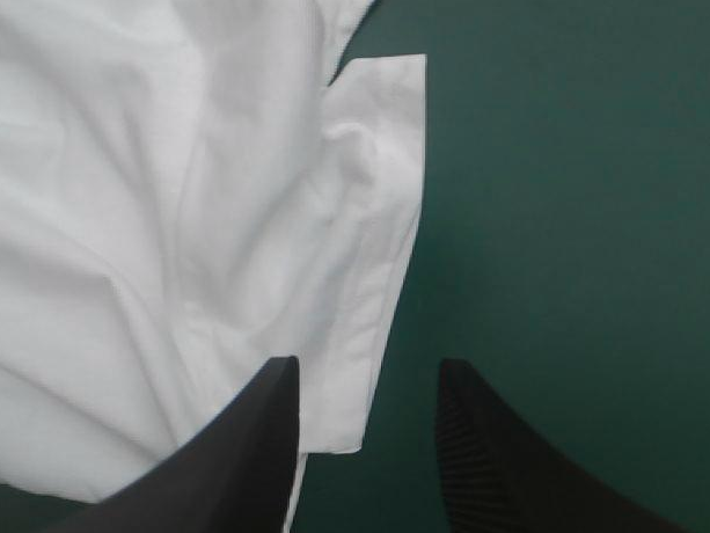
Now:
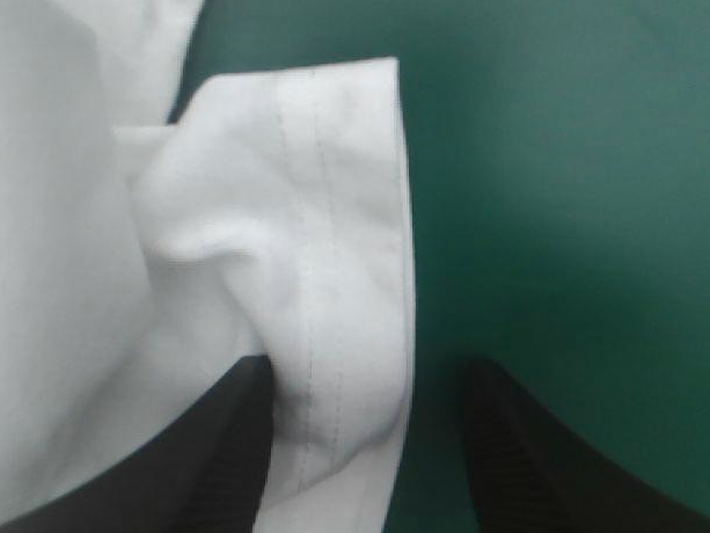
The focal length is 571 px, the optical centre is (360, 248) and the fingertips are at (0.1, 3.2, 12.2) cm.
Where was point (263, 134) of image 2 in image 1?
[371, 80]
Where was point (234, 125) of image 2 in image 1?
[365, 78]
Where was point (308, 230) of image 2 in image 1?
[382, 128]
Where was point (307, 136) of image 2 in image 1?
[389, 81]
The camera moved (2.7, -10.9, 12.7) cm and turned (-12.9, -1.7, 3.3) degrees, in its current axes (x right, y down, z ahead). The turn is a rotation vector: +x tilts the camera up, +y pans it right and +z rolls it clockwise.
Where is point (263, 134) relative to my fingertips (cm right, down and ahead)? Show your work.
Match in image 1: (371, 80)
Lens distortion: small
Without the rotation = (371, 80) rotated by (12.9, 1.7, -3.3) degrees = (375, -73)
Parallax in y = -73 - 134 = -207 px
Pixels from centre = -73 - 248 = -321 px
Depth = (focal length * move down - pixels from centre * move ahead) / parallax = (571 * (-10.9) - (-321) * 12.7) / (-207) = (-6223.9 - (-4076.7)) / (-207) = -2147.2 / (-207) = 10.4 cm
Right of the camera = (x - centre x) * depth / focal length = (263 - 360) * 10.4 / 571 = -1.8 cm
Down from the camera = (y - centre y) * depth / focal length = (134 - 248) * 10.4 / 571 = -2.1 cm
From the fingertips = (right, down, depth) - fingertips = (-1.8, -2.1, 10.4) - (0.1, 3.2, 12.2) = (-1.9, -5.3, -1.8) cm
Would closing now pinch that exact spot? no
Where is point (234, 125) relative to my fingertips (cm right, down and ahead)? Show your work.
Match in image 1: (365, 78)
Lens distortion: small
Without the rotation = (365, 78) rotated by (12.9, 1.7, -3.3) degrees = (369, -75)
Parallax in y = -75 - 125 = -200 px
Pixels from centre = -75 - 248 = -323 px
Depth = (focal length * move down - pixels from centre * move ahead) / parallax = (571 * (-10.9) - (-323) * 12.7) / (-200) = (-6223.9 - (-4102.1)) / (-200) = -2121.8 / (-200) = 10.6 cm
Right of the camera = (x - centre x) * depth / focal length = (234 - 360) * 10.6 / 571 = -2.3 cm
Down from the camera = (y - centre y) * depth / focal length = (125 - 248) * 10.6 / 571 = -2.3 cm
From the fingertips = (right, down, depth) - fingertips = (-2.3, -2.3, 10.6) - (0.1, 3.2, 12.2) = (-2.4, -5.5, -1.6) cm
Would closing now pinch that exact spot? no
